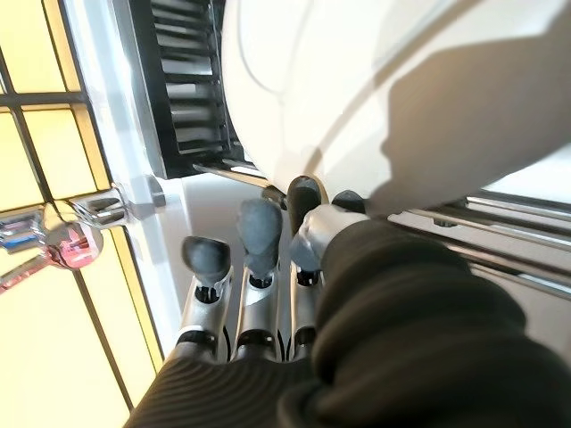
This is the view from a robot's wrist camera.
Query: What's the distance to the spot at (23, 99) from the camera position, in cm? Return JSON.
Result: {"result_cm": 25.0}
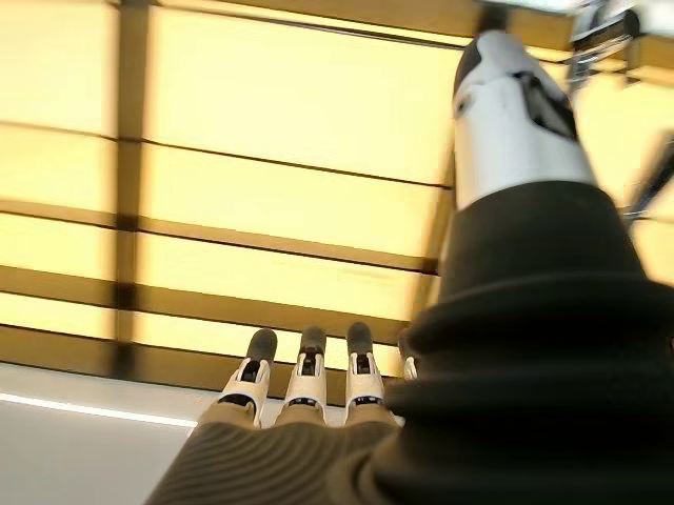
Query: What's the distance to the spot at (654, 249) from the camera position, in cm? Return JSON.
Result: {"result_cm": 59.7}
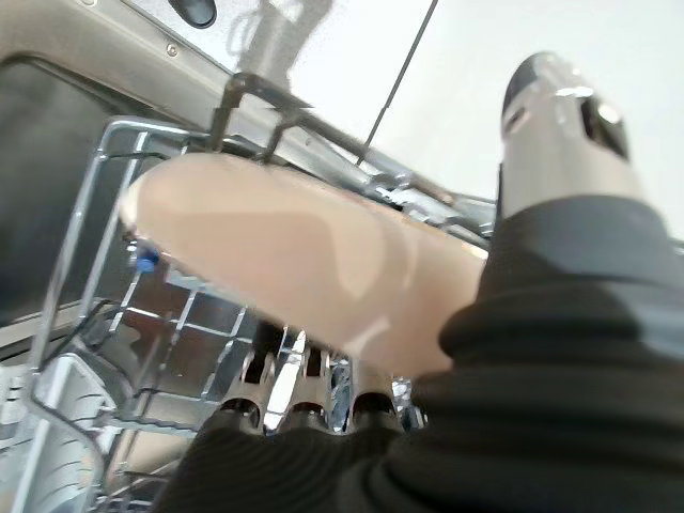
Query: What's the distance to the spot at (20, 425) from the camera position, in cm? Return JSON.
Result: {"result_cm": 20.9}
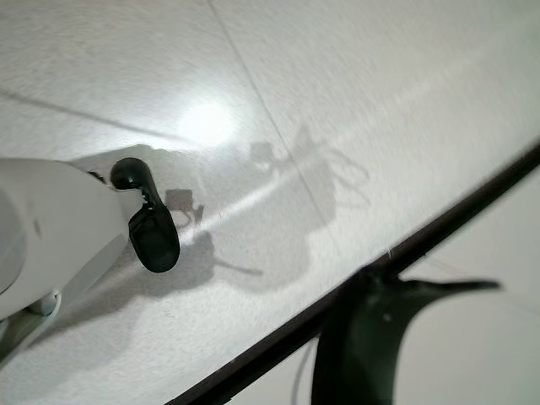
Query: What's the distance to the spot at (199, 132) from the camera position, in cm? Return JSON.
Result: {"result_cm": 20.2}
